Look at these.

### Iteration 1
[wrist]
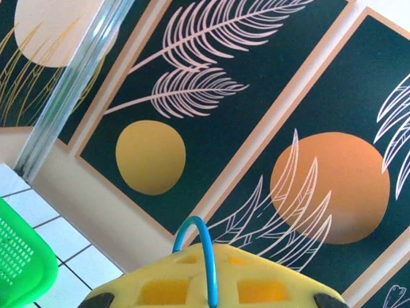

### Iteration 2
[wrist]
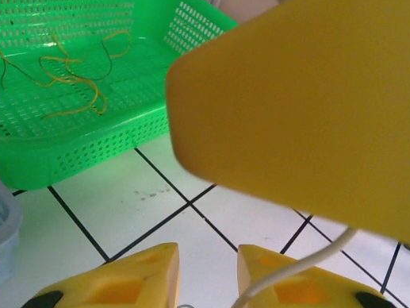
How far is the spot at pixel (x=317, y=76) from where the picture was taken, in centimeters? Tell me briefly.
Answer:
3.4 cm.
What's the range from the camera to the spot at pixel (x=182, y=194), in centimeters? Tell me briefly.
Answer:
Somewhere near 33.2 cm.
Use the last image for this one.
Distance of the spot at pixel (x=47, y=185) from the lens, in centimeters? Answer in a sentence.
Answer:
I'd estimate 27.8 cm.
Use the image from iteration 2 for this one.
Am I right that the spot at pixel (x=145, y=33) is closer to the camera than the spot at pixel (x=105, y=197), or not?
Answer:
No.
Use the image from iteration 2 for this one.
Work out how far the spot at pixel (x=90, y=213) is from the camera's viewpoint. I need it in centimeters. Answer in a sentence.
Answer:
It's about 28.4 cm away.
